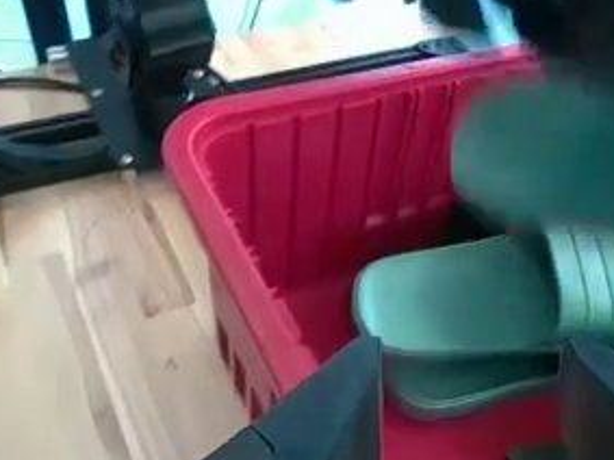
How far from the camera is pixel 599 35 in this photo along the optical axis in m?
0.244

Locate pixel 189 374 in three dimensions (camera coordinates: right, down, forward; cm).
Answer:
(-9.2, 11.7, 58.6)

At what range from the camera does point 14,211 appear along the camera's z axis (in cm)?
70.6

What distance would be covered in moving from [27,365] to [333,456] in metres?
0.575

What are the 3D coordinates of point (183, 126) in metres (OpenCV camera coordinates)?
(-0.077, -0.066, 0.474)

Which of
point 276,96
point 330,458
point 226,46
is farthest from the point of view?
point 226,46

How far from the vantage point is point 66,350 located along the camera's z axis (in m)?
0.602

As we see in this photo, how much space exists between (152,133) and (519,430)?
461 millimetres

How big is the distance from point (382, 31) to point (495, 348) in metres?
0.538

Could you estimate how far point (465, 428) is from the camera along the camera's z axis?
21.20 inches

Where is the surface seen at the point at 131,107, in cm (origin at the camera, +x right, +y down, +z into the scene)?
(-17.9, -12.7, 77.3)

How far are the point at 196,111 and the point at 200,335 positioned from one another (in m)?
0.211

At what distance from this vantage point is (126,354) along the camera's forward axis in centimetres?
59.9

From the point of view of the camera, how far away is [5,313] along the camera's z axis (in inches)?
24.63

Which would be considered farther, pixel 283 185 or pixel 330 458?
pixel 283 185

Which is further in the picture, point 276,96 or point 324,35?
point 324,35

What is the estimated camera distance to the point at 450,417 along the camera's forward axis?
1.783 feet

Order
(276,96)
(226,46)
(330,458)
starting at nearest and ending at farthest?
1. (330,458)
2. (276,96)
3. (226,46)

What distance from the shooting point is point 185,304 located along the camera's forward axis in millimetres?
634

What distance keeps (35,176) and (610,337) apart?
0.549 meters

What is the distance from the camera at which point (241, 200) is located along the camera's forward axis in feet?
1.756

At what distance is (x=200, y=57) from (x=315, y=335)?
274mm

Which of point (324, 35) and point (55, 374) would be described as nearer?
point (55, 374)
